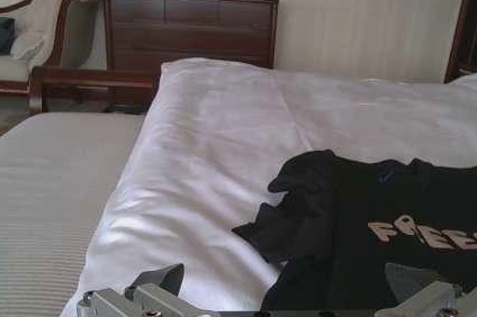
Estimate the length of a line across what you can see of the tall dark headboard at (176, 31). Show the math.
True span: about 114.8 cm
Edges: (105, 26), (275, 38)
Apparent span = sqrt((275 - 105)^2 + (38 - 26)^2) = 170 px
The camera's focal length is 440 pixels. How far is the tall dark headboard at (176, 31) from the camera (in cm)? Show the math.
Distance = focal length * true span / apparent span = 440 * 114.8 / 170 = 297.1 cm
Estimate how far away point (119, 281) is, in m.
0.429
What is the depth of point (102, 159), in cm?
118.9
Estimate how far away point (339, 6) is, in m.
3.538
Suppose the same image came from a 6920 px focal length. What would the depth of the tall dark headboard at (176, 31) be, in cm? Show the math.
Distance = focal length * true span / apparent span = 6920 * 114.8 / 170 = 4673.0 cm
